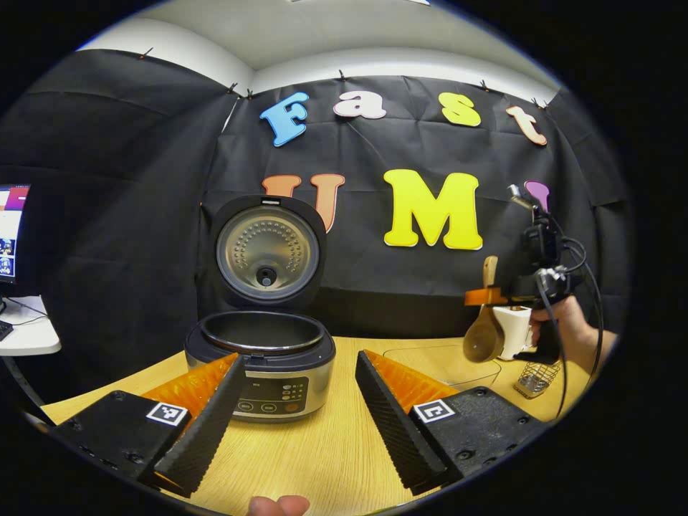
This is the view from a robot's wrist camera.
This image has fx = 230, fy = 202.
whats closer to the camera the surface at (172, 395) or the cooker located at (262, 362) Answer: The surface at (172, 395)
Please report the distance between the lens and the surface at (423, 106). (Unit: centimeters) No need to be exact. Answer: Approximately 70cm
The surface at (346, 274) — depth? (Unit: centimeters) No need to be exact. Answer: Approximately 71cm
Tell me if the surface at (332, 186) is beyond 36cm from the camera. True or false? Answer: True
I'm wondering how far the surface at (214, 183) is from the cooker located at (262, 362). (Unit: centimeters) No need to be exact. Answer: Approximately 87cm
